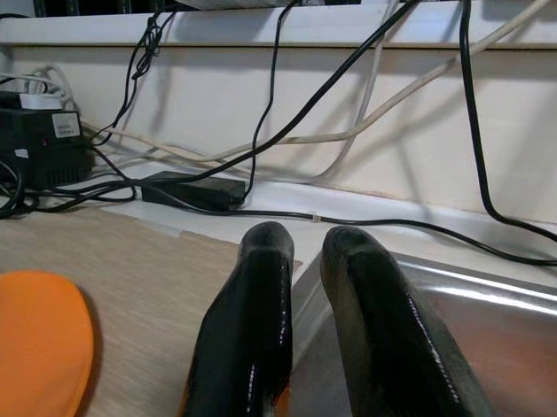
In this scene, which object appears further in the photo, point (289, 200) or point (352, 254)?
point (289, 200)

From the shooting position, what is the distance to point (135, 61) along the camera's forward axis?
20.07 inches

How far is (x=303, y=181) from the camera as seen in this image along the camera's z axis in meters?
0.465

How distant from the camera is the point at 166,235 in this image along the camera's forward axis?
386 millimetres

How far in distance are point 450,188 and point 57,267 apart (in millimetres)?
406

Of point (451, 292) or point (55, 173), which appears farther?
point (55, 173)

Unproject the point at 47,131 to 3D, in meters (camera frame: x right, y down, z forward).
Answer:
(-0.331, -0.111, 0.501)

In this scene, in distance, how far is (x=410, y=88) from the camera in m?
0.309

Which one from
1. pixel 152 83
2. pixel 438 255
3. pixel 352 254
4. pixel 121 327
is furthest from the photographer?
pixel 152 83

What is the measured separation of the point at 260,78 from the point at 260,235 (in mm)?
396

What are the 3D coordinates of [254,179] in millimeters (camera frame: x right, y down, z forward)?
(-33, -39, 474)

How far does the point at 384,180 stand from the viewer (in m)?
0.423

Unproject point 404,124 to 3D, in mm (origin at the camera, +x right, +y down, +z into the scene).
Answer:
(141, -94, 393)

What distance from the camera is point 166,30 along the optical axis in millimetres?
449

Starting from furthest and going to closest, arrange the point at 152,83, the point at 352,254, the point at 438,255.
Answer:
the point at 152,83, the point at 438,255, the point at 352,254

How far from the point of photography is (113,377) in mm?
204

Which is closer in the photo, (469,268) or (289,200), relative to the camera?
(469,268)

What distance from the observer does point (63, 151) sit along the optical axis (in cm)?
52.5

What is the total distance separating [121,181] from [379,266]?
0.430 metres

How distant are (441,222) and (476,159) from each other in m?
0.111

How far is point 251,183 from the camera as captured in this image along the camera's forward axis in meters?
0.442

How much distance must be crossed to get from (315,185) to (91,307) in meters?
0.292

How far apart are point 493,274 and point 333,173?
204 mm
